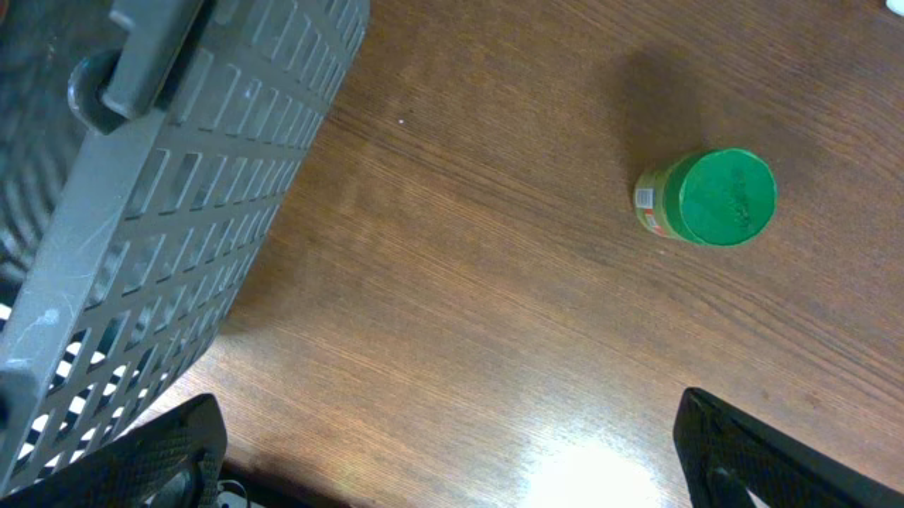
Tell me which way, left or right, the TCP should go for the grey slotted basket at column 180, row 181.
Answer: left
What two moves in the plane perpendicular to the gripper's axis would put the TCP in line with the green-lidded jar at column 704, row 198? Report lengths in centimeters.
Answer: 16.7 centimeters to the right, then 2.7 centimeters down
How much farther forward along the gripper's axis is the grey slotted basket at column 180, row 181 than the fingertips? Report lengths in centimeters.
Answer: around 10.6 centimeters
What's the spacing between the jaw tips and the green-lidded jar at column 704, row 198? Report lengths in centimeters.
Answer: around 27.7 centimeters
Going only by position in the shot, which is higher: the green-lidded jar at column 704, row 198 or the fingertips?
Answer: the green-lidded jar at column 704, row 198
